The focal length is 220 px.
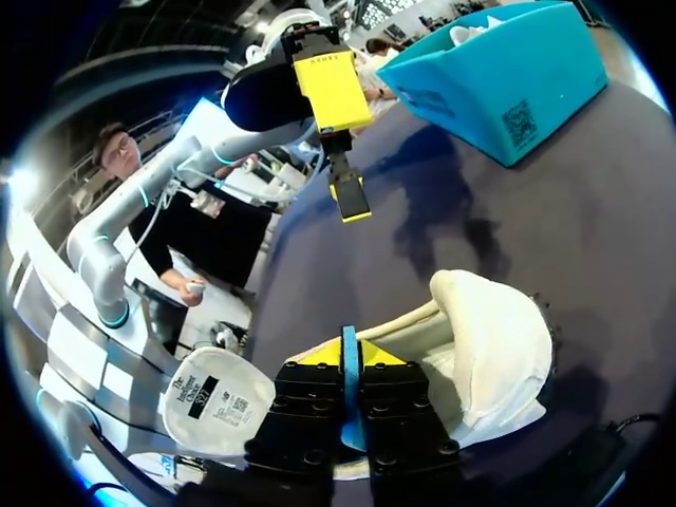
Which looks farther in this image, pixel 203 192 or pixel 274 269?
pixel 203 192

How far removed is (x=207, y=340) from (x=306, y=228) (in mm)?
2699

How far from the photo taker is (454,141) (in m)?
0.281

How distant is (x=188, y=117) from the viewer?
1148 mm

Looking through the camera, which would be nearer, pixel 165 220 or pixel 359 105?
pixel 359 105

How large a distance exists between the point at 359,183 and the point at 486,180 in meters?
0.153

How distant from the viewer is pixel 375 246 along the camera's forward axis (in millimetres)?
305

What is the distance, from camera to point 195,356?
99 millimetres

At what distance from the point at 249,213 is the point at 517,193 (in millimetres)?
939

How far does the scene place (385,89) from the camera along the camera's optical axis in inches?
40.62

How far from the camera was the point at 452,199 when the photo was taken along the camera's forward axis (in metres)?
0.236

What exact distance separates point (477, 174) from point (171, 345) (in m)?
2.914

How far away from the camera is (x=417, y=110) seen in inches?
14.35

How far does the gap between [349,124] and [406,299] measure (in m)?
0.182

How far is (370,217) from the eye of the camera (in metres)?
0.354

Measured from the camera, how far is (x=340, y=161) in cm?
17.6

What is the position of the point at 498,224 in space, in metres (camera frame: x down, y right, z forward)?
(-0.033, 0.136, 0.176)

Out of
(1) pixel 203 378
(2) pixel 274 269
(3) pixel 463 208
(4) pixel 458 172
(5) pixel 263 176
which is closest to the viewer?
(1) pixel 203 378

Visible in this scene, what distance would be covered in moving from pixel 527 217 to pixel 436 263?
0.341ft

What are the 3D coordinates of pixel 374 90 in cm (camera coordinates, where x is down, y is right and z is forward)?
(-97.8, 12.3, 100.8)

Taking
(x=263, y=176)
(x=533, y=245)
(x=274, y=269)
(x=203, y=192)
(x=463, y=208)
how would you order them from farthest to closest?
(x=263, y=176) → (x=203, y=192) → (x=274, y=269) → (x=463, y=208) → (x=533, y=245)

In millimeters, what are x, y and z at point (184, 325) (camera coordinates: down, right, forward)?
(813, -2075, 2068)

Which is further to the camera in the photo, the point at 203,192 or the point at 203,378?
the point at 203,192
